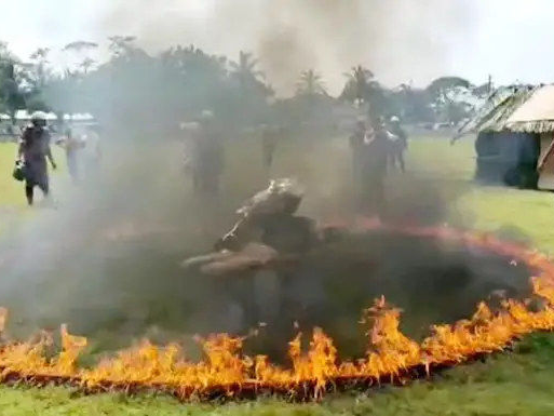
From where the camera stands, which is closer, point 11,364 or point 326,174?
point 11,364

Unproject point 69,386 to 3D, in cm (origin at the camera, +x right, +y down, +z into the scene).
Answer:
(-139, 120, 513)

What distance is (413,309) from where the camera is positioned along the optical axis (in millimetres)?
6864

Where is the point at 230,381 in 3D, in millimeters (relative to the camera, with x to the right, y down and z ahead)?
(-304, 1140, 4959)

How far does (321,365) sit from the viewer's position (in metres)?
5.14

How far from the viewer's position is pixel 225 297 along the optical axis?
717 centimetres

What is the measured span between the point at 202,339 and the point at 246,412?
1.45 m

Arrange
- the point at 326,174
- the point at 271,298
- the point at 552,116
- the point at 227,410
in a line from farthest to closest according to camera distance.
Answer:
1. the point at 552,116
2. the point at 326,174
3. the point at 271,298
4. the point at 227,410

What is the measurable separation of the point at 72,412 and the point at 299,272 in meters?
3.57

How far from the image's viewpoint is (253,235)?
28.3 ft

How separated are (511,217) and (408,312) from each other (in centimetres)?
794

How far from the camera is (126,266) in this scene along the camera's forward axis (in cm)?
859

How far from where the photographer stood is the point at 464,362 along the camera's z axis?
17.8 ft

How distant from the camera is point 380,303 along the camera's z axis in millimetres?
6976

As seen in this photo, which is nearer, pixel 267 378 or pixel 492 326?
pixel 267 378

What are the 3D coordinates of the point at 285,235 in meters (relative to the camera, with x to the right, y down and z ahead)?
(0.10, 0.31, 8.55)

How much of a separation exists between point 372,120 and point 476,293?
267 inches

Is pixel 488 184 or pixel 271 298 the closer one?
pixel 271 298

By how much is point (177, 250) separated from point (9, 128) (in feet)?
155

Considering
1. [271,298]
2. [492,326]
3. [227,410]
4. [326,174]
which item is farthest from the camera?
[326,174]

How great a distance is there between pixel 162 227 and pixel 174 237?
1099mm

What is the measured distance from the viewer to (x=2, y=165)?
98.7 feet

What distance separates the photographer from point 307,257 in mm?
8431
